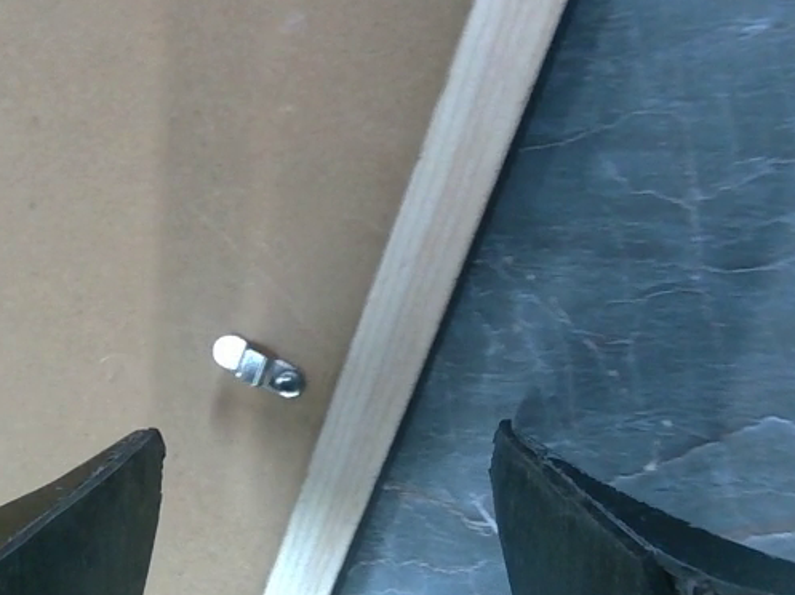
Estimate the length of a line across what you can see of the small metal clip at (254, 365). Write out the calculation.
Physical size ~ 2.4 cm
Edge pixels: (215, 345), (302, 390)
Size in pixels = sqrt((302 - 215)**2 + (390 - 345)**2) = 98 px
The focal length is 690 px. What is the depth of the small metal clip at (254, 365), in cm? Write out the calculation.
Depth = focal length * physical size / size in pixels = 690 * 2.4 / 98 = 16.9 cm
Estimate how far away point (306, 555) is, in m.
0.179
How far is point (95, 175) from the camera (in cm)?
17.3
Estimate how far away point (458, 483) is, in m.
0.162
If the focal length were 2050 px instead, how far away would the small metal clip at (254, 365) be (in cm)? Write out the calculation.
Depth = focal length * physical size / size in pixels = 2050 * 2.4 / 98 = 50.2 cm
